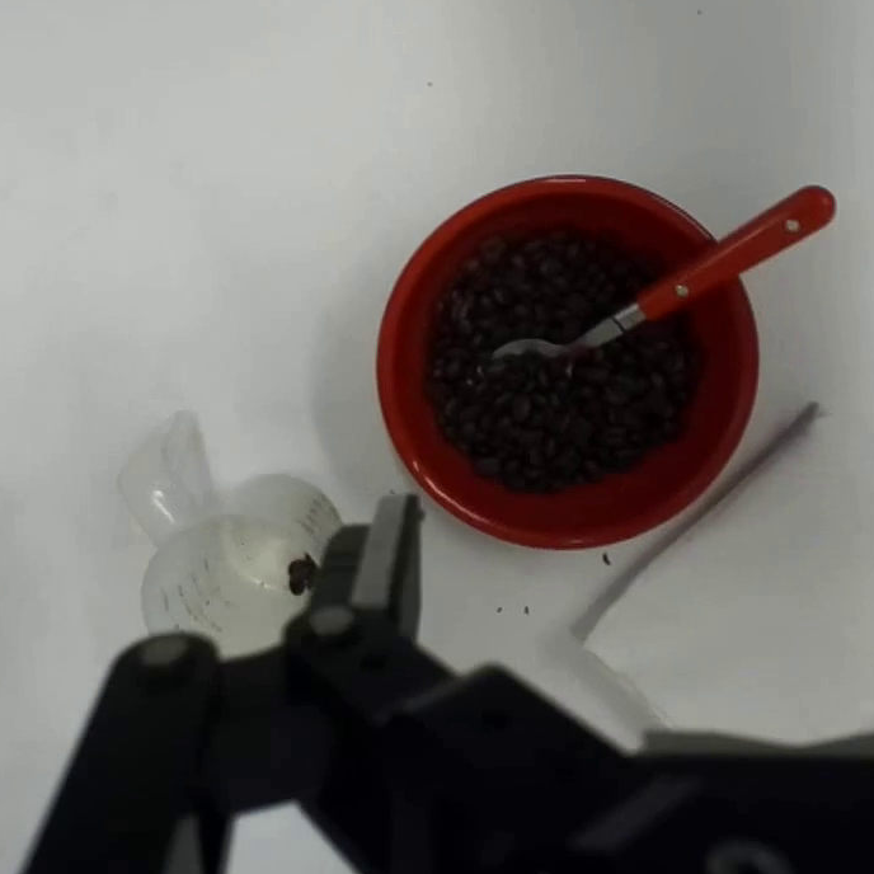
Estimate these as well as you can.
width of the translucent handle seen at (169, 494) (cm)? approximately 5.0 cm
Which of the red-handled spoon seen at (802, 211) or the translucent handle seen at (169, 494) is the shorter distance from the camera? the red-handled spoon
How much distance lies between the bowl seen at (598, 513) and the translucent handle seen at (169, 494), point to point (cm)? approximately 21.9 cm
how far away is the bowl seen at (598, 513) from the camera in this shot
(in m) approximately 0.426 m
